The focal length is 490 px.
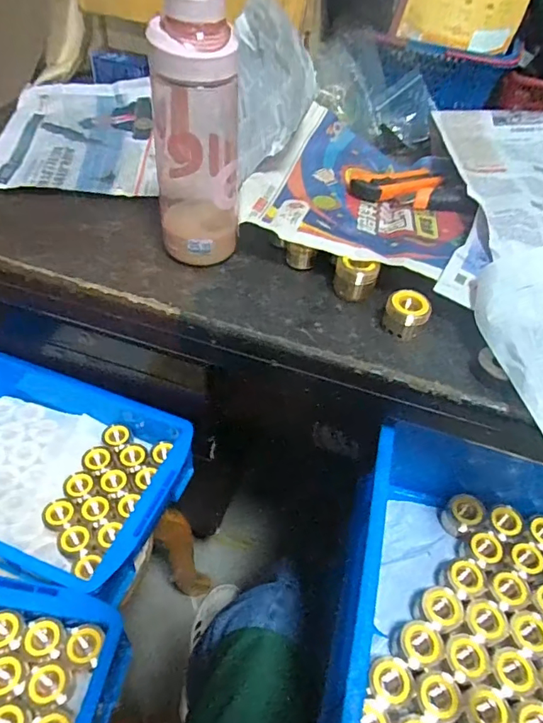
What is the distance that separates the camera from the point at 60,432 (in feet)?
2.33

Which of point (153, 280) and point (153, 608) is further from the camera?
point (153, 608)

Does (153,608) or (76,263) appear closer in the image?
(76,263)

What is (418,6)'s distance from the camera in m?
0.72

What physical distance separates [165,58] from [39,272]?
8.99 inches

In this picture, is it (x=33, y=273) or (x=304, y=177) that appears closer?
(x=33, y=273)

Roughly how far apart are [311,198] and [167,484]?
369mm

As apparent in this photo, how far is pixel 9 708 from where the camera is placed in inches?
16.66

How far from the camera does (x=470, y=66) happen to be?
69.7 cm

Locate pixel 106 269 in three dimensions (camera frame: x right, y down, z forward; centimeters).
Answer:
(-16.4, -8.9, 49.6)

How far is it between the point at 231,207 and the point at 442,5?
484 mm

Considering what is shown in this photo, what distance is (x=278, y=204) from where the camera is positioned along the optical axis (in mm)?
534

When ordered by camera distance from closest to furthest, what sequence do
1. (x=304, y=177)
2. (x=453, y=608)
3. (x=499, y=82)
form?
(x=453, y=608), (x=304, y=177), (x=499, y=82)

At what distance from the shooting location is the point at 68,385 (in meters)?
0.71

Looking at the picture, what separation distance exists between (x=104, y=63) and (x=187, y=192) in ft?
1.30

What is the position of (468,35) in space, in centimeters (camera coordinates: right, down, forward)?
(26.8, -44.0, 70.4)

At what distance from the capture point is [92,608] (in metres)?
0.47

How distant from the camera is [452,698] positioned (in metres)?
0.40

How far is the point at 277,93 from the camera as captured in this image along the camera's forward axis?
0.63m

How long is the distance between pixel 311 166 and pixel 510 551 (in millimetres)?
482

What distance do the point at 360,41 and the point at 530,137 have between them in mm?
272

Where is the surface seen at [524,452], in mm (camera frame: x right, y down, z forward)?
(218, 80, 416)

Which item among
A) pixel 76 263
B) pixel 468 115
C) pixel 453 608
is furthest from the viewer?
pixel 468 115
